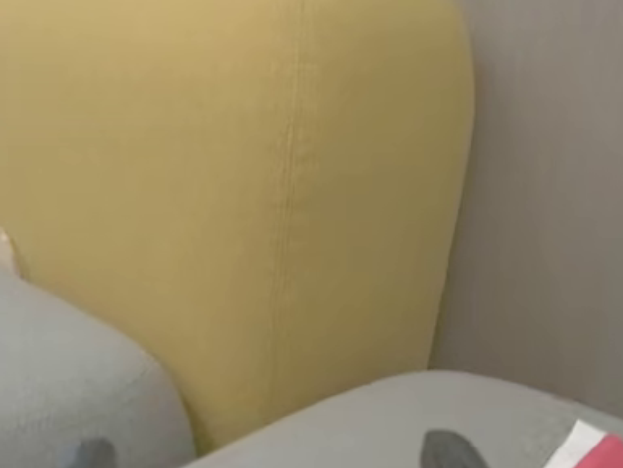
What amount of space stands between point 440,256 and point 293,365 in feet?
0.746

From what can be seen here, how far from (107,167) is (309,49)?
24.0 cm

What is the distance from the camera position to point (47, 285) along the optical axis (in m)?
0.875

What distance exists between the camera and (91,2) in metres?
0.789

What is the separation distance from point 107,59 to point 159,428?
34.4cm

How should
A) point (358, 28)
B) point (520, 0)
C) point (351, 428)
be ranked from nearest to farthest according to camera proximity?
point (351, 428) < point (358, 28) < point (520, 0)

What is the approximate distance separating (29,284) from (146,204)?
0.557 ft

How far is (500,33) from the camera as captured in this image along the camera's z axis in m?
0.852

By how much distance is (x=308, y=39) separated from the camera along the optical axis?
66.4 centimetres

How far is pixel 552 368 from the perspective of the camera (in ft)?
2.820

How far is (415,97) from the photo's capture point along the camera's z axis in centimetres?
74.6

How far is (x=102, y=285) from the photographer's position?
2.641 ft

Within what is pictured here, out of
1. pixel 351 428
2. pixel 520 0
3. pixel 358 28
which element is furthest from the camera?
pixel 520 0

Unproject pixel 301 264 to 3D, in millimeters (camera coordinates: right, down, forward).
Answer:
(-9, 27, 694)

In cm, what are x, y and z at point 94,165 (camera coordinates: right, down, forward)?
(-21.3, -6.6, 79.1)

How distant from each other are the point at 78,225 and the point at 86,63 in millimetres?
158

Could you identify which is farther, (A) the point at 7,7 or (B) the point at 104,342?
(A) the point at 7,7

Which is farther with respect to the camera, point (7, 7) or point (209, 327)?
point (7, 7)

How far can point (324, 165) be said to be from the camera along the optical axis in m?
0.677

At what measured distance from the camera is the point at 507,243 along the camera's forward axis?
0.873 meters

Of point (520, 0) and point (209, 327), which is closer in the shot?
point (209, 327)

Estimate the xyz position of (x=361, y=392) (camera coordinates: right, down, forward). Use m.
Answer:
(0.040, 0.127, 0.630)

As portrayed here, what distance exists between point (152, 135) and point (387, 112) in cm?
20.8
